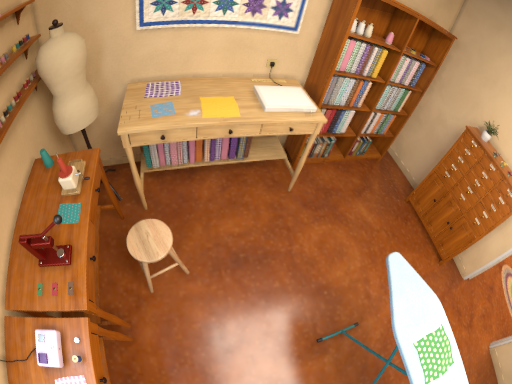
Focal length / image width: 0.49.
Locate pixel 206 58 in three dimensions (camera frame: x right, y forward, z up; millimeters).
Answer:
(-371, 1661, 1000)

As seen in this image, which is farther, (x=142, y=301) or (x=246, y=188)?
(x=246, y=188)

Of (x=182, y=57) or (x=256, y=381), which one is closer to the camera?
(x=256, y=381)

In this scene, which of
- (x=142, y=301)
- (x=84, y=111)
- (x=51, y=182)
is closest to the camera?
(x=51, y=182)

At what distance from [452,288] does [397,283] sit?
6.138 feet

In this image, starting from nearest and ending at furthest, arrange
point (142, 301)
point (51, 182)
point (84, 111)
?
point (51, 182)
point (84, 111)
point (142, 301)

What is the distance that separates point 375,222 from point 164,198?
2.06 m

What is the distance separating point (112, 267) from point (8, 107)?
1334mm

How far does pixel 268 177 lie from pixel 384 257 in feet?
4.54

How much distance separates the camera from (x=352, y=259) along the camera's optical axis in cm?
204.3

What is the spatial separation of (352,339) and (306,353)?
34.6cm

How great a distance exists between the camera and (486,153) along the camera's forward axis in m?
1.54

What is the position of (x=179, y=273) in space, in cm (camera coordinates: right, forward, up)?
(-56.7, 172.2, -60.4)

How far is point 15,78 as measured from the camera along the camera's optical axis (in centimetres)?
85.8

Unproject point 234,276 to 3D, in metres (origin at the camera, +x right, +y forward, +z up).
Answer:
(-0.161, 1.791, -0.633)

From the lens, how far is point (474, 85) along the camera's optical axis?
5.604ft

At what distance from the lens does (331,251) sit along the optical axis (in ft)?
6.76

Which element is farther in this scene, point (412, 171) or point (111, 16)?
point (412, 171)

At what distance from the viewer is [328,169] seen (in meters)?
2.67

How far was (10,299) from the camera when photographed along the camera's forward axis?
0.68 metres

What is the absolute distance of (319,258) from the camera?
2001 millimetres

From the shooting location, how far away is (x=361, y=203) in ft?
8.08

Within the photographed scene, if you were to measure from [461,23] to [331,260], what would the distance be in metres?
2.90
